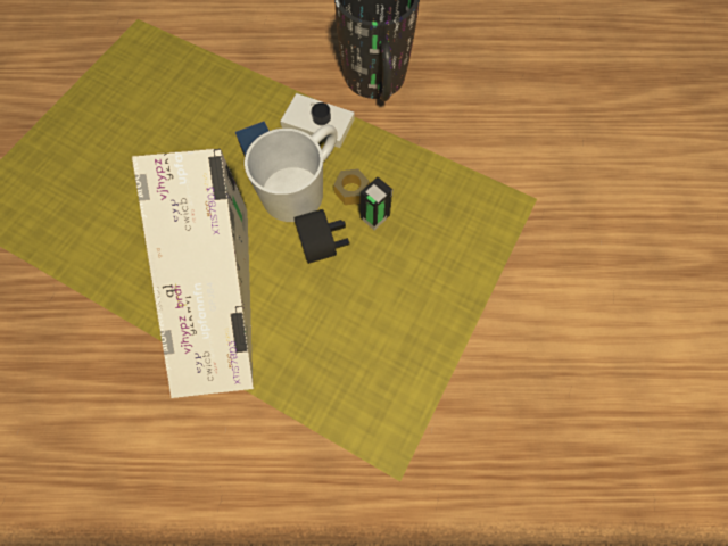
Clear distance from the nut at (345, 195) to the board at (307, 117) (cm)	4.1
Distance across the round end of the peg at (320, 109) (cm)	2.1
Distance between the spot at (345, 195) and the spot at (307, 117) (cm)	11.0
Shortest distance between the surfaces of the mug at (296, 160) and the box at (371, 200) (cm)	4.1
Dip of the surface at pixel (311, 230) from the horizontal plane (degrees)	0
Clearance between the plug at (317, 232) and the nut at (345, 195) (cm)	2.2
